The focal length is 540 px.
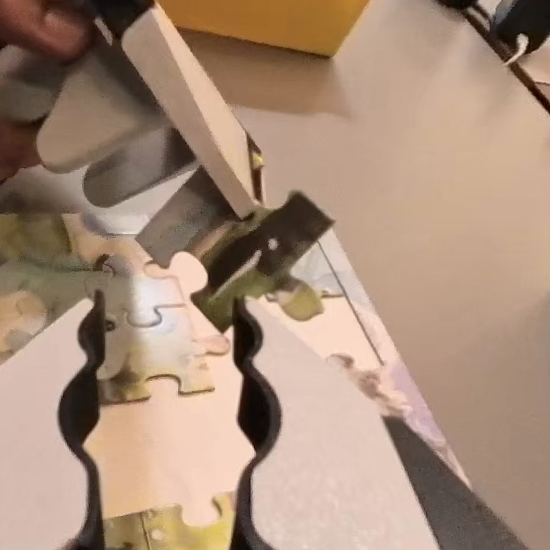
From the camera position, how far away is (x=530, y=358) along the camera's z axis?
334 mm

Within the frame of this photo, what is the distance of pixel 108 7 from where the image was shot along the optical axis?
0.549 feet

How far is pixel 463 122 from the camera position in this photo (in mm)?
497

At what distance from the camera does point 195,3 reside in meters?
0.406

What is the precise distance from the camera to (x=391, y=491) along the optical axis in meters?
0.079

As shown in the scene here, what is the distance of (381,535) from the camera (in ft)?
0.235

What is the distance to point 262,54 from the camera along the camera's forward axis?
0.443 metres

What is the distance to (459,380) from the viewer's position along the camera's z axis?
0.983 ft

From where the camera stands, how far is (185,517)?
0.190 m
